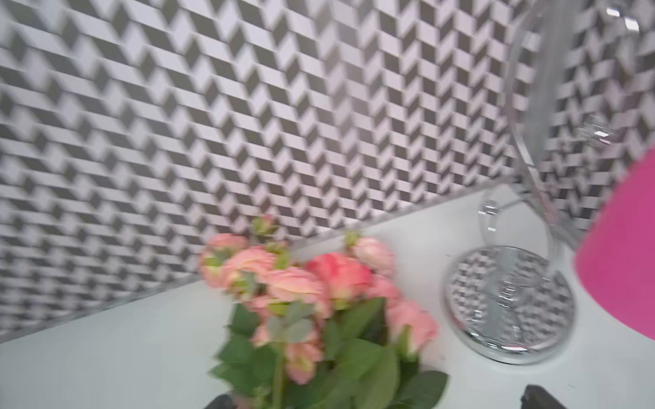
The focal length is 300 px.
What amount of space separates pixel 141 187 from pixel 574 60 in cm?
61.4

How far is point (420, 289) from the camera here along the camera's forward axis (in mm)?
409

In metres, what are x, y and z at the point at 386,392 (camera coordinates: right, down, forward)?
(0.056, 0.165, 0.270)

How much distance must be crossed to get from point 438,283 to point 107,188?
467 millimetres

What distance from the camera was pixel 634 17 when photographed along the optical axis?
334mm

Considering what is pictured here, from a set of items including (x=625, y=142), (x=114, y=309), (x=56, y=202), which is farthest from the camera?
(x=114, y=309)

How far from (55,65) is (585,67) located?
63.0cm

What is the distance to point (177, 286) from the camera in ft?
1.716

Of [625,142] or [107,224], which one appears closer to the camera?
[625,142]

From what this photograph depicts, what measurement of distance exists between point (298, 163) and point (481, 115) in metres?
0.287

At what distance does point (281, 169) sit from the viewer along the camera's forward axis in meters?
0.460

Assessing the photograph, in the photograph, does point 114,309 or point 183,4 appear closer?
point 183,4

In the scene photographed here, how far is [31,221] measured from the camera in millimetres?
435

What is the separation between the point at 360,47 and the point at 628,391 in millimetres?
450

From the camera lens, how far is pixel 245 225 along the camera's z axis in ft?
1.647

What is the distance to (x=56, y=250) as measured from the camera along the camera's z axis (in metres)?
0.464

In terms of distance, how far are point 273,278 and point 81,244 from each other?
0.341m

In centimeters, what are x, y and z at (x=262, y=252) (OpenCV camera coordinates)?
(-7.9, 5.7, 38.2)

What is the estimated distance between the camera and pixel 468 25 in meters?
0.389

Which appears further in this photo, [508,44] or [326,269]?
[508,44]

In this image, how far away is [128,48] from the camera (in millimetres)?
354

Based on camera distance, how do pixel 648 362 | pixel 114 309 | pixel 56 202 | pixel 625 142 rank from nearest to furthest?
pixel 648 362, pixel 625 142, pixel 56 202, pixel 114 309

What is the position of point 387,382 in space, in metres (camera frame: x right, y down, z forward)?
(0.058, 0.157, 0.273)
